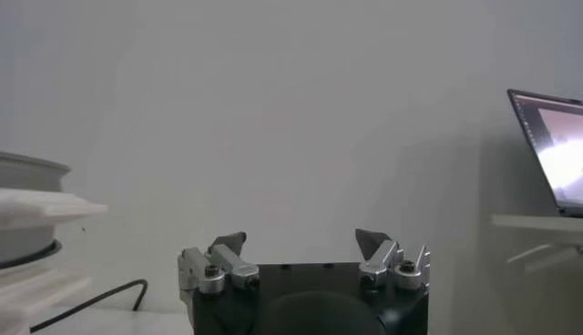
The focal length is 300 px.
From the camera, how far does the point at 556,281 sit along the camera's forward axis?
615 millimetres

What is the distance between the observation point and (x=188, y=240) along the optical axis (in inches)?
21.26

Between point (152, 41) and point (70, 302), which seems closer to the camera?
point (70, 302)

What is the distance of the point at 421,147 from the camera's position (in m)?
0.608

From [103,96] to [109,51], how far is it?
0.293ft

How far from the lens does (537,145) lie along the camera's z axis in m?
0.520

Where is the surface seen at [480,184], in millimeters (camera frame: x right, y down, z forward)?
(387, 24, 617)

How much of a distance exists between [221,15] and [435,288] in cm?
68.1

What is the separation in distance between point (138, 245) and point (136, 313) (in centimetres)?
11.3

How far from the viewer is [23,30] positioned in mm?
556

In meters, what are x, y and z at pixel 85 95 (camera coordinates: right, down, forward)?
(-0.388, -0.145, 0.554)

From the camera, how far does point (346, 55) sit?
605 mm

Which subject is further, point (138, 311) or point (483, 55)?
point (483, 55)

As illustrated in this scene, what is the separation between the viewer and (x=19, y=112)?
54.4 cm

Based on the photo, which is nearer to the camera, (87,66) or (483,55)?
(87,66)

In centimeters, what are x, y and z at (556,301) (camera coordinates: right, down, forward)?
(53.9, 26.4, 61.1)

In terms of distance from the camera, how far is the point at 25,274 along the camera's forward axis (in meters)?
0.213

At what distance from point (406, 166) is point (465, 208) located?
0.150 meters

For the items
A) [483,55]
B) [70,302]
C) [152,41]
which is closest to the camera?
[70,302]

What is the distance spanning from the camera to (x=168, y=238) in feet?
1.762

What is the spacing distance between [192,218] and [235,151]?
0.144 m

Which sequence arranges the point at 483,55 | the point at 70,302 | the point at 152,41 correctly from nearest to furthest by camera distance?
the point at 70,302
the point at 152,41
the point at 483,55

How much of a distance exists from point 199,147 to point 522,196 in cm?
66.8
